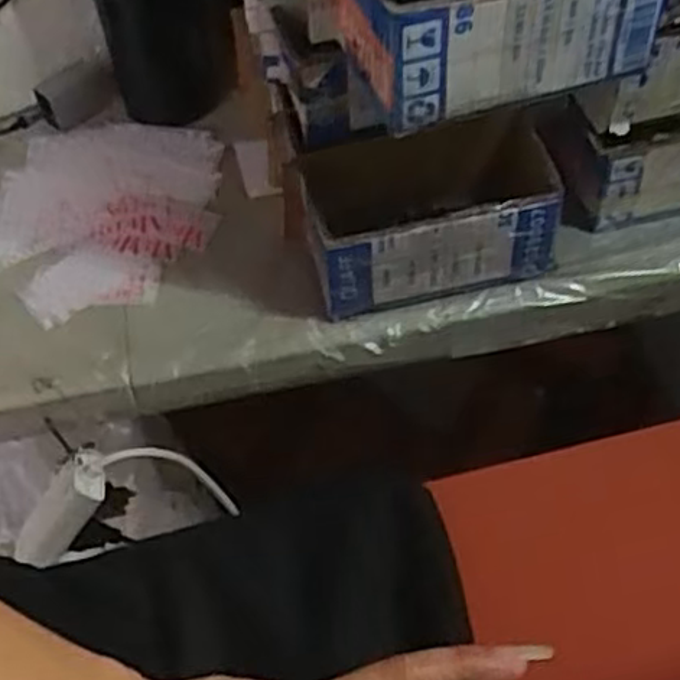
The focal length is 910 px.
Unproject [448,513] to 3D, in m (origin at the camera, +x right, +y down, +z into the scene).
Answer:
(0.043, 0.069, 0.368)

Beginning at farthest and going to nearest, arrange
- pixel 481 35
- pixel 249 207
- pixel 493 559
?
pixel 249 207, pixel 481 35, pixel 493 559

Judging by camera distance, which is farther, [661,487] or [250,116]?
[250,116]

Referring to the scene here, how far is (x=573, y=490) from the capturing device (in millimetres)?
376

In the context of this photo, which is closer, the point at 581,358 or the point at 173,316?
the point at 173,316

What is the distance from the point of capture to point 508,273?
60.5cm

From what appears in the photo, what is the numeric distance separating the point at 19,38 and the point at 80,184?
134mm

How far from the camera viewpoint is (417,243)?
1.822 feet

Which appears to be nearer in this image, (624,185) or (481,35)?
(481,35)

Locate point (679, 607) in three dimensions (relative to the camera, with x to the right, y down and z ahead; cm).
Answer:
(12.7, 10.0, 34.7)

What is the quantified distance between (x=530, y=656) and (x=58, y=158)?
0.570 m

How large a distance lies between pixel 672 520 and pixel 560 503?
4.3 cm

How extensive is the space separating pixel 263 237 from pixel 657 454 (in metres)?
0.386

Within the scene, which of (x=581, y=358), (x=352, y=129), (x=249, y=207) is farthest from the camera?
(x=581, y=358)

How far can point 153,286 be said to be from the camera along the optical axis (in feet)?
2.107

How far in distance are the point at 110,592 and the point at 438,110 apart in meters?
0.280

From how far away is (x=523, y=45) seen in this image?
44.8 centimetres

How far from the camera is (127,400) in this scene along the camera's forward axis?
60.2cm

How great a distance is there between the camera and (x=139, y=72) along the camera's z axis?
0.788 meters

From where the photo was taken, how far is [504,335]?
62.4 centimetres

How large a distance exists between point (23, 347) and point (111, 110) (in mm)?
233

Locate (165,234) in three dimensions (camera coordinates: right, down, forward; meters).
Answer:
(-0.131, -0.079, 0.673)

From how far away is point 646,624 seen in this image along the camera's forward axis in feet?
1.121
